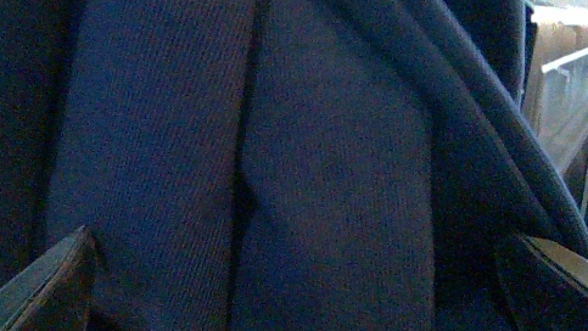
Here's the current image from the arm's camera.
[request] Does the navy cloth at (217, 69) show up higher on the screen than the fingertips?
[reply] yes
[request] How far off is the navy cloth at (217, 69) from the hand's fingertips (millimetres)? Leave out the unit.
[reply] 37
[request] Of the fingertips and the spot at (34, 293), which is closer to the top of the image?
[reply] the fingertips
